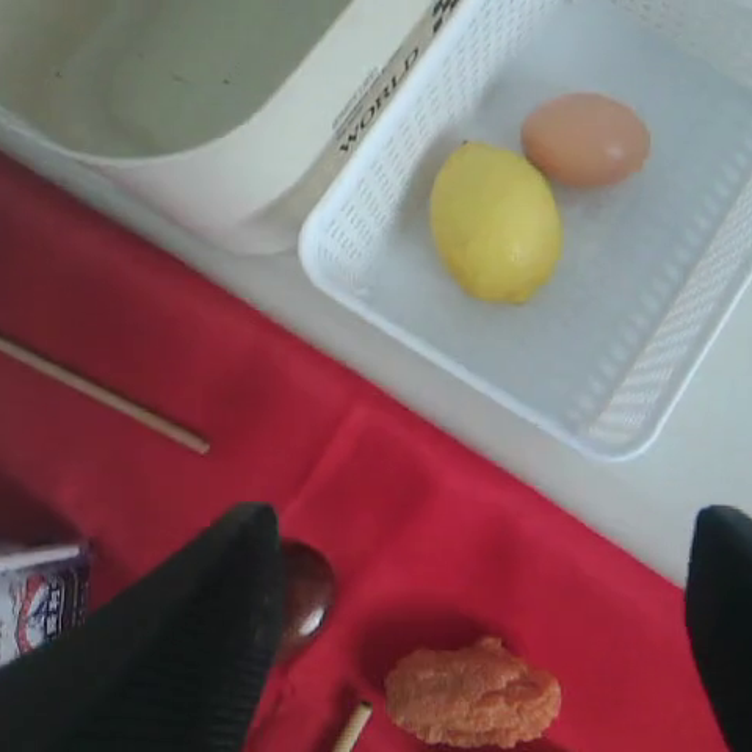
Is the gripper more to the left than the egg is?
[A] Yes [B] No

A

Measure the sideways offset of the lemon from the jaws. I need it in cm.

right 0.6 cm

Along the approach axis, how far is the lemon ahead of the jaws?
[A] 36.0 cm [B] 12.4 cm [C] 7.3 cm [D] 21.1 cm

D

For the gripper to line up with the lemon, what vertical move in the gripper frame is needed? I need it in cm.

up 1.1 cm

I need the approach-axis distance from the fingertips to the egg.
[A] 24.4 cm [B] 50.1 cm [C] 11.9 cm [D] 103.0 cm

A

